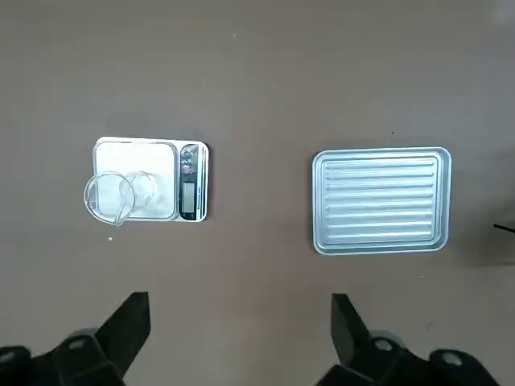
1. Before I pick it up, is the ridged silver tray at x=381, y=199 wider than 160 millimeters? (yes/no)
Yes
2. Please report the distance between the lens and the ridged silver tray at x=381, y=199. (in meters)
0.589
